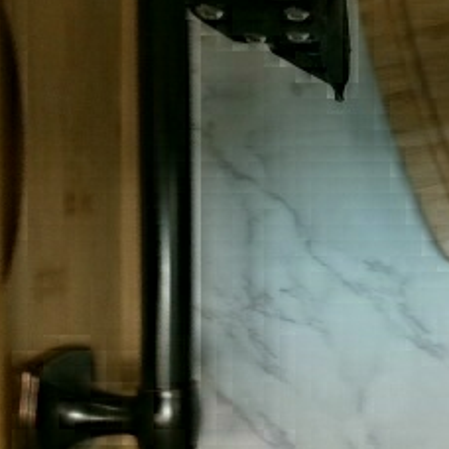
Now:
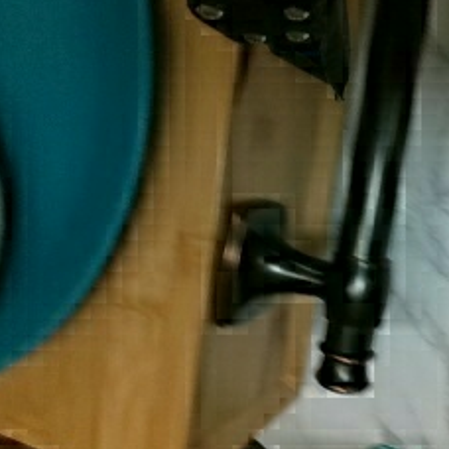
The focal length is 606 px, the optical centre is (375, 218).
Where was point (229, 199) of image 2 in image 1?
[14, 361]
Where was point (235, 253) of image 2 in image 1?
[29, 410]
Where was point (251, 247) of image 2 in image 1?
[46, 401]
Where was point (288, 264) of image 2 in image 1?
[92, 408]
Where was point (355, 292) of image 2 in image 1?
[163, 422]
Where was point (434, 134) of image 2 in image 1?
[238, 243]
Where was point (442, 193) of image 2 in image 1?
[256, 297]
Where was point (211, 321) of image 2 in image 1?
out of view
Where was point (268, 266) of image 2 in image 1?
[70, 415]
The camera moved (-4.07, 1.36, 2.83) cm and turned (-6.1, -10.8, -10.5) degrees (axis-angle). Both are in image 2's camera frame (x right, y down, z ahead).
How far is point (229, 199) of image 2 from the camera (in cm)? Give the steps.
In image 1: (14, 361)
Lens distortion: small
Without the rotation = (14, 361) rotated by (6.1, 10.8, 10.5) degrees = (146, 234)
Shift in x = 146 - 229 = -83 px
Pixels from centre = 146 - 375 = -229 px
Depth = (focal length × move right - pixels from centre × move ahead) / shift = (606 × (-4.07) - (-229) × 2.83) / (-83) = (-2466.42 - (-648.07)) / (-83) = -1818.35 / (-83) = 21.9 cm
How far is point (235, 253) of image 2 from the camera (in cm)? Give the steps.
In image 1: (29, 410)
Lens distortion: small
Without the rotation = (29, 410) rotated by (6.1, 10.8, 10.5) degrees = (152, 279)
Shift in x = 152 - 235 = -83 px
Pixels from centre = 152 - 375 = -223 px
Depth = (focal length × move right - pixels from centre × move ahead) / shift = (606 × (-4.07) - (-223) × 2.83) / (-83) = (-2466.42 - (-631.09)) / (-83) = -1835.33 / (-83) = 22.1 cm
